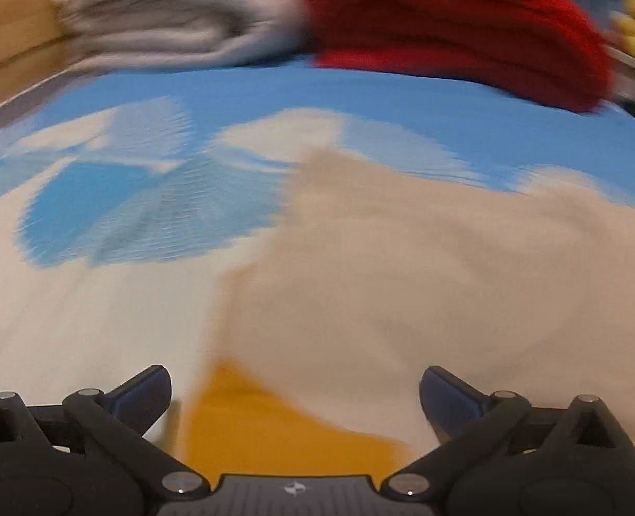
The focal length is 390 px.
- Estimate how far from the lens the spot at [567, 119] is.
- Close to 51.7 centimeters.
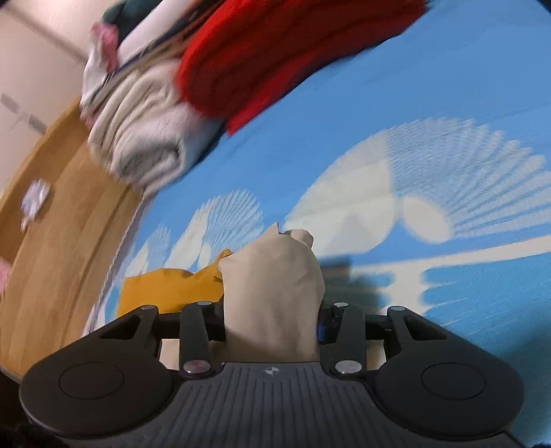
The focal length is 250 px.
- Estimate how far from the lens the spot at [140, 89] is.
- Close to 58.3 centimeters.
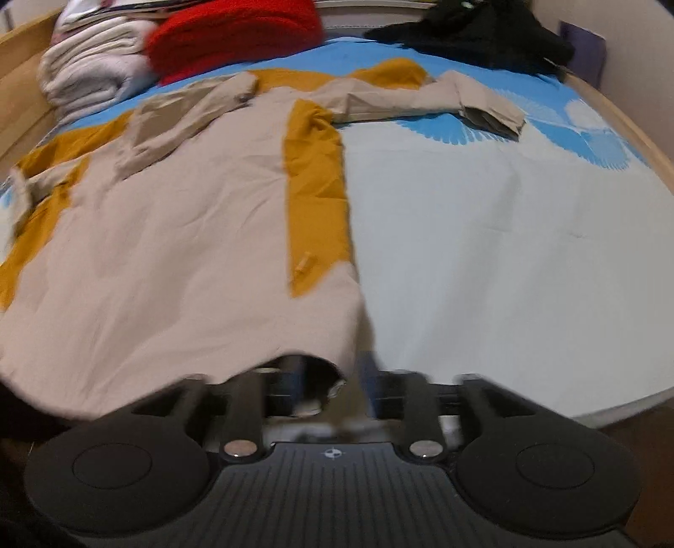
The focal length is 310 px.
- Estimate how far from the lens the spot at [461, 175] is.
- Close to 37.8 centimeters.
